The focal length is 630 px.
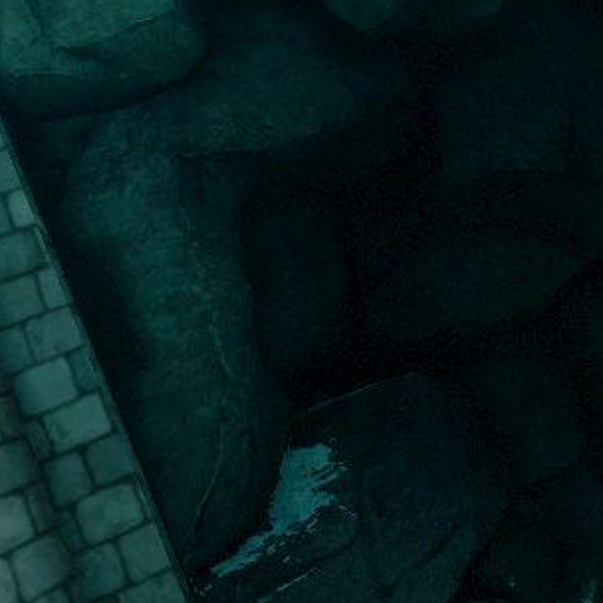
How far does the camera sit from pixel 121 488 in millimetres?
4327

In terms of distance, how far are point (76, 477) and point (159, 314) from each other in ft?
5.94

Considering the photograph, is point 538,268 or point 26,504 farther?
point 538,268

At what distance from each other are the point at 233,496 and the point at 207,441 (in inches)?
29.9

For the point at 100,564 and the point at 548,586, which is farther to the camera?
the point at 548,586

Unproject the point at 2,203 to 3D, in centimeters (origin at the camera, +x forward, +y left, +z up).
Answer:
(462, 226, 74)

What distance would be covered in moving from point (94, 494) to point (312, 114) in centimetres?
442

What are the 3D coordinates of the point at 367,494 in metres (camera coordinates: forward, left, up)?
(8.34, -0.83, -2.51)

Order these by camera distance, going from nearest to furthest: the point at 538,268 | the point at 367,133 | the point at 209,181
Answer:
the point at 209,181
the point at 367,133
the point at 538,268

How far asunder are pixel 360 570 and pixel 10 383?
529cm

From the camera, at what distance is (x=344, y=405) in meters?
9.70

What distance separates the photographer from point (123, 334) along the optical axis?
5.65m

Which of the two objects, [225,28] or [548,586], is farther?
[548,586]

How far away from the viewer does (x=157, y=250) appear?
19.1ft

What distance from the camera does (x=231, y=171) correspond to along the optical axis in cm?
645

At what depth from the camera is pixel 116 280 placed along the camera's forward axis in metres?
5.69

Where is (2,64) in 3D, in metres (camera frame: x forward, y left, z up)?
(4.83, 2.36, 1.87)

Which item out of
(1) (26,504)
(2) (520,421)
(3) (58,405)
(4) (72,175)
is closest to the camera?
(1) (26,504)

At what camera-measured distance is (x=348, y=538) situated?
7991mm

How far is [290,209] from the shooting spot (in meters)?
7.81

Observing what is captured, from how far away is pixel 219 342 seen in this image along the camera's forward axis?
5752 millimetres

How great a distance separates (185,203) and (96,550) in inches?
126

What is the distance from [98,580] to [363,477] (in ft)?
15.7
